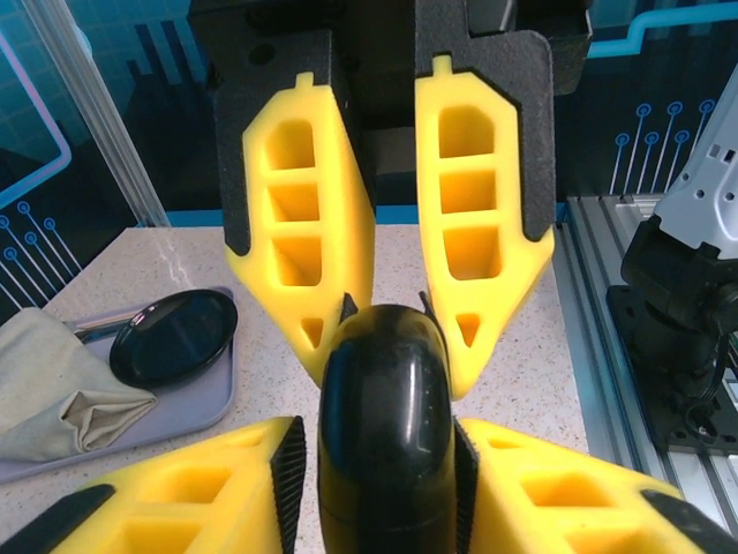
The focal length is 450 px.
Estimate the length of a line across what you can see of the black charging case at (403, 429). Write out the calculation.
Actual size ~ 2.1 cm
Edges: (318, 429), (454, 429)
Apparent size = 454 - 318 = 136 px
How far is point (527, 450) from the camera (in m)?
0.076
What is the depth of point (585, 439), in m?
0.380
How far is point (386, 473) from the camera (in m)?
0.059
